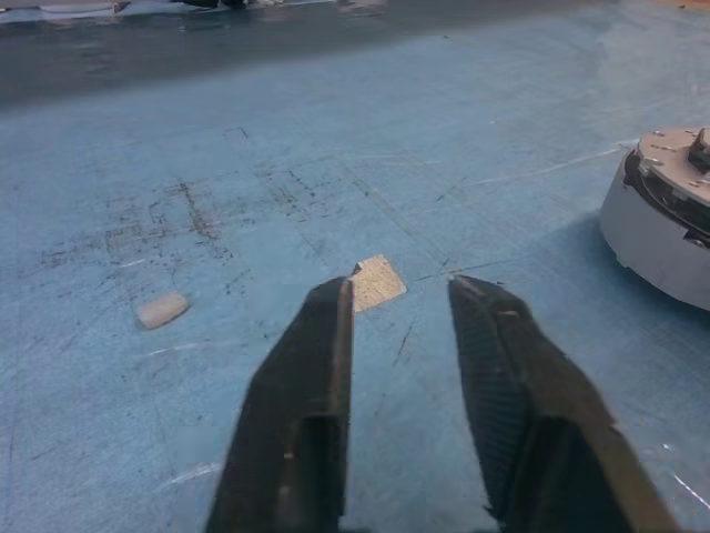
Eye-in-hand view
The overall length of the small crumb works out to 19 mm.
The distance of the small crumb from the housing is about 182 mm.
